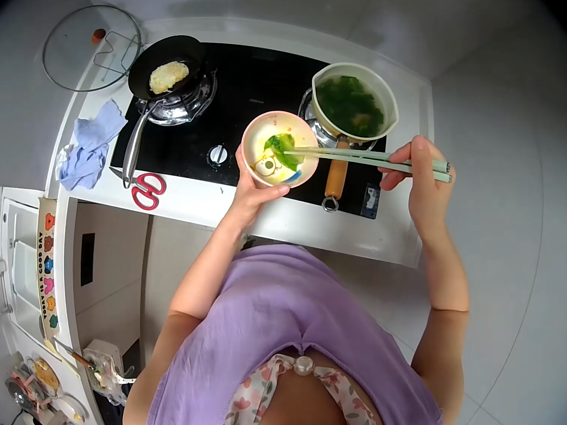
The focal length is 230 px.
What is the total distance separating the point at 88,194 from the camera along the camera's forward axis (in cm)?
47.4

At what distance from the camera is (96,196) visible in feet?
1.580

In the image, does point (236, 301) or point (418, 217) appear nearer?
point (418, 217)

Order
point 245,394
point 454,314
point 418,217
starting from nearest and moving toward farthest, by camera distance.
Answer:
point 245,394
point 418,217
point 454,314

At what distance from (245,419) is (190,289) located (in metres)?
0.254

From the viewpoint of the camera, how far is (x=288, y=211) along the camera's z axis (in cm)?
54.5

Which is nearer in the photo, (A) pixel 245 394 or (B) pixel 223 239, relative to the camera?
(A) pixel 245 394

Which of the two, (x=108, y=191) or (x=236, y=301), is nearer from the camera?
(x=236, y=301)

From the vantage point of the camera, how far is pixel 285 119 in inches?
13.21

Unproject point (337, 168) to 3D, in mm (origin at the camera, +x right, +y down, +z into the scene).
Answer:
(95, -79, 396)

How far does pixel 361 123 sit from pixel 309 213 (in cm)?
24.8

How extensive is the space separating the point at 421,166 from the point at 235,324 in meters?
0.264

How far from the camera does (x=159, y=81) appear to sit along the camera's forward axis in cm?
44.4

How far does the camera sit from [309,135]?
0.344 m

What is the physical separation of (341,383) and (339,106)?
1.639 feet

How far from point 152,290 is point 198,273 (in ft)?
3.704

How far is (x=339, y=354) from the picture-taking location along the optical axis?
7.97 inches

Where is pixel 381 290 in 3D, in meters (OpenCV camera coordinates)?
(0.340, 0.260, 0.710)

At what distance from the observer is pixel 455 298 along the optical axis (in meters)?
0.262

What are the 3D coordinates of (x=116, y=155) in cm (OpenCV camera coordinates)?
(-44.0, -16.4, 48.7)

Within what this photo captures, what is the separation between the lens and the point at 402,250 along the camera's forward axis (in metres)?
0.573

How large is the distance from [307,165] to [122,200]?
0.473m

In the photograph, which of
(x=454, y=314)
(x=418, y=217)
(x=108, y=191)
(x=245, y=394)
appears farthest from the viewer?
(x=108, y=191)
